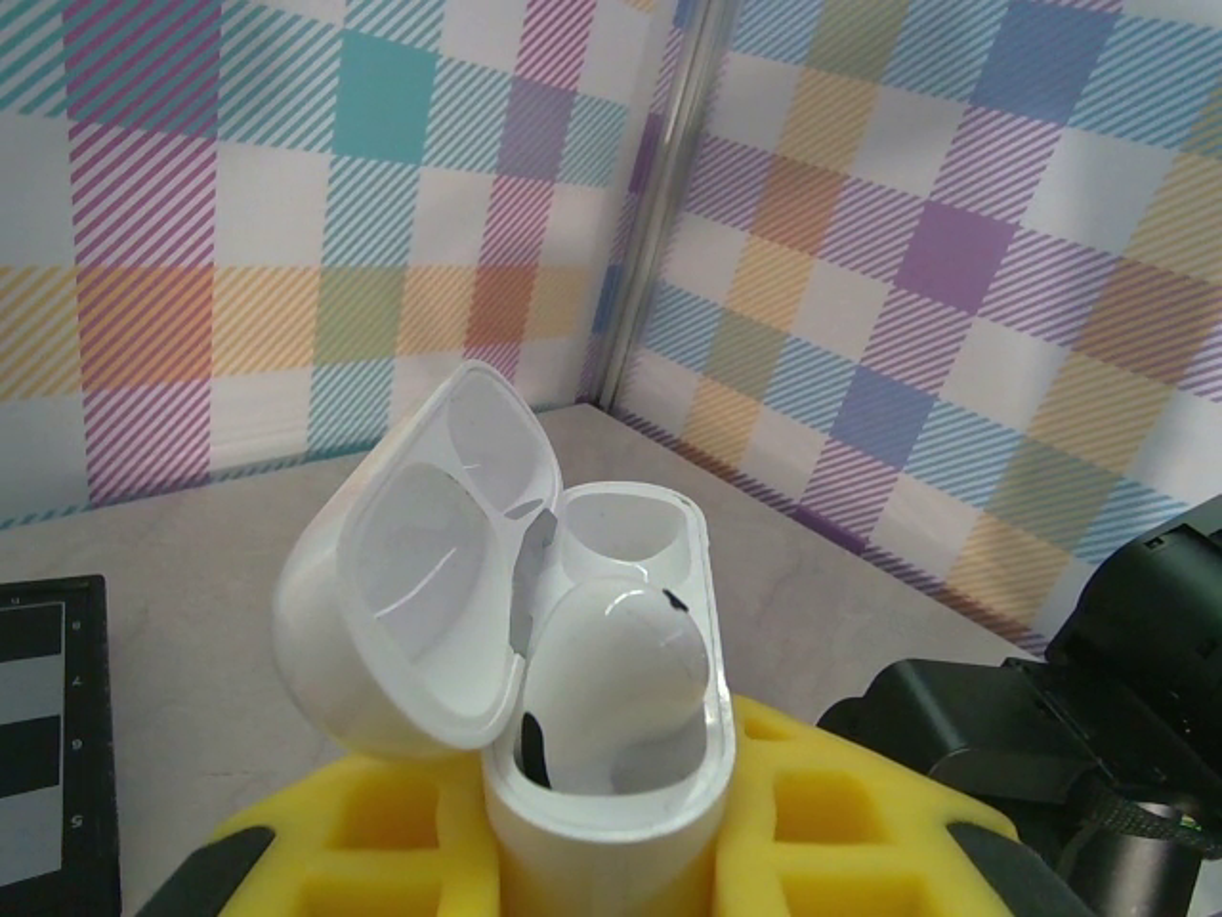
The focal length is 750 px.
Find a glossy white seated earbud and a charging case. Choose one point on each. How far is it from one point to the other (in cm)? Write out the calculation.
Glossy white seated earbud: at (617, 667), depth ~ 5.9 cm
Charging case: at (426, 574), depth ~ 6.4 cm
Offset across the image ~ 1.8 cm
Depth offset = 6.4 - 5.9 = 0.5 cm
Straight-line distance = sqrt(offset across the image**2 + depth offset**2) = sqrt(1.8**2 + 0.5**2) = 1.9 cm
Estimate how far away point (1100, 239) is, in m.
0.66
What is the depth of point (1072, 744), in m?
0.21
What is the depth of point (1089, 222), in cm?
65.8
